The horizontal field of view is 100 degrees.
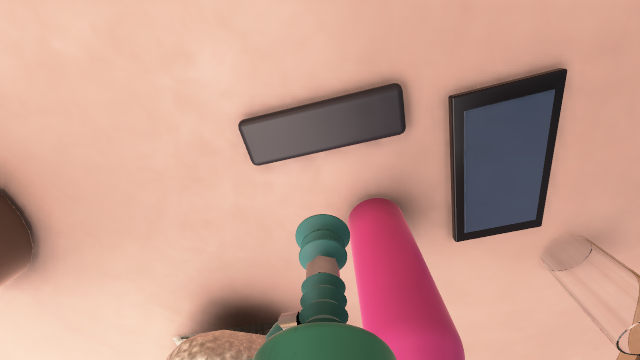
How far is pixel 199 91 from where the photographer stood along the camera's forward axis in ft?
0.834

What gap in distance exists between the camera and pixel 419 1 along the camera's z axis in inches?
8.68

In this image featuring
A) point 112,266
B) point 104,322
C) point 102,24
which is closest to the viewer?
point 102,24

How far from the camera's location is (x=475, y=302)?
396 millimetres

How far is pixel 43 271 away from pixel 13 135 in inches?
8.03

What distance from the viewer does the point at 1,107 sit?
10.30 inches

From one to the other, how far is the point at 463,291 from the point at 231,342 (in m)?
0.321

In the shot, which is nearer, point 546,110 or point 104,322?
point 546,110

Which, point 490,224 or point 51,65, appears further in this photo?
point 490,224

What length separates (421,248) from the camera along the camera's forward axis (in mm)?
347

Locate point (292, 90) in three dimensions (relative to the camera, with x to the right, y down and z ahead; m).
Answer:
(-0.026, -0.085, 0.254)

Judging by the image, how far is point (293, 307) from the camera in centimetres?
40.2

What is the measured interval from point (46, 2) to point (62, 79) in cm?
6.2

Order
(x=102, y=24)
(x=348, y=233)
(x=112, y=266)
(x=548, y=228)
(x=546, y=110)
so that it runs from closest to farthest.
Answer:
(x=348, y=233) < (x=102, y=24) < (x=546, y=110) < (x=548, y=228) < (x=112, y=266)

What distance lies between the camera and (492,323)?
41.9 cm

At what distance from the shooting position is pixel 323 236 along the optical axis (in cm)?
11.0

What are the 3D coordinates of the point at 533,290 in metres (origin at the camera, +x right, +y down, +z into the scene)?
(0.306, 0.158, 0.384)

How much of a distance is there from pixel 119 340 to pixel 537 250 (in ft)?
2.109

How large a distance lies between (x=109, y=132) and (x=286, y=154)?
18.3 cm

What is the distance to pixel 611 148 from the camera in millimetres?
281

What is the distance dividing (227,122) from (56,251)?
0.997 ft

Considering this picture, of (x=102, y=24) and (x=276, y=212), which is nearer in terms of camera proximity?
(x=102, y=24)

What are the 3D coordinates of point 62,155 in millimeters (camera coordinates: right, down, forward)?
(-274, -26, 285)
